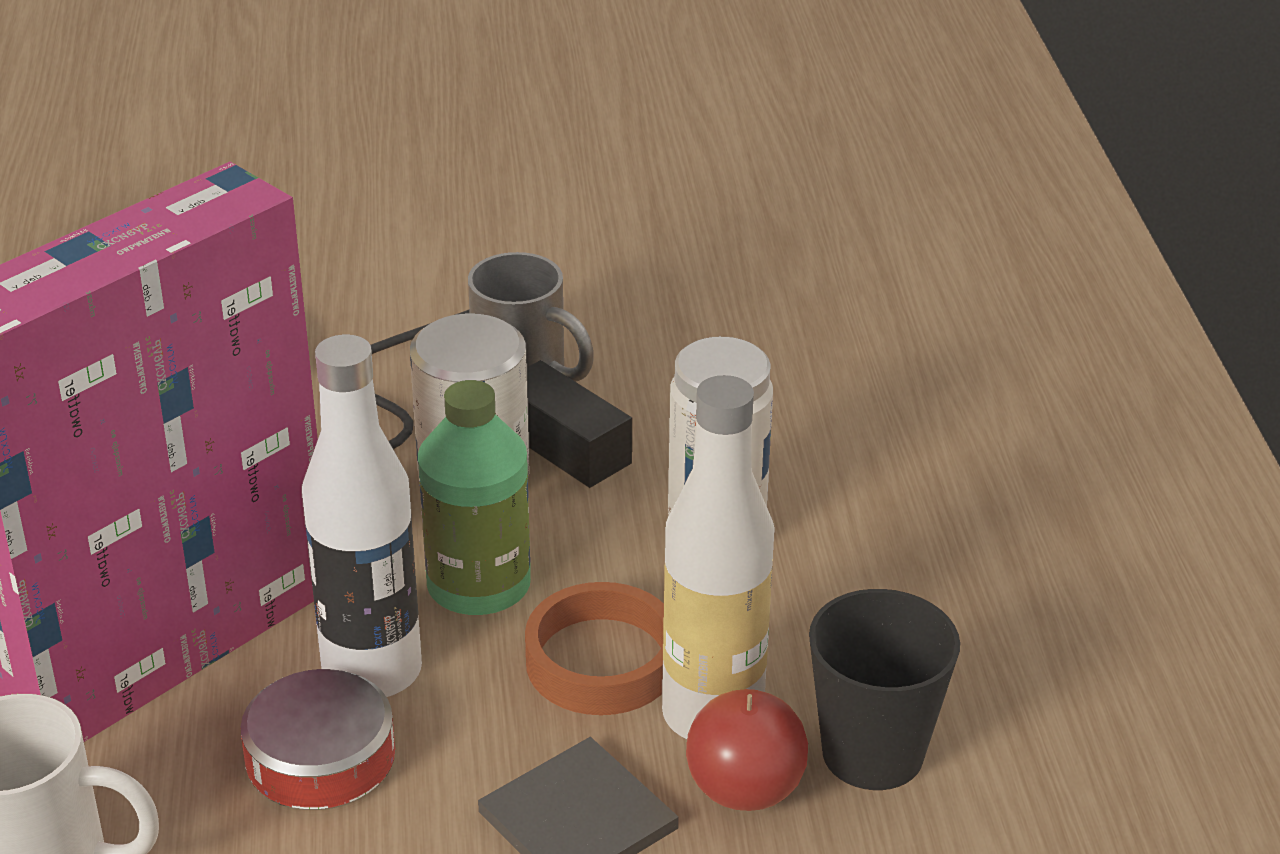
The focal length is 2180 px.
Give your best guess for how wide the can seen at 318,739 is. approx. 0.08 meters
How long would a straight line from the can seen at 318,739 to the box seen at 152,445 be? approx. 0.19 meters
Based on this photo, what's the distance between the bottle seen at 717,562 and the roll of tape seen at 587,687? approx. 0.14 meters
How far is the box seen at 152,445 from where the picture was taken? approx. 1.19 meters
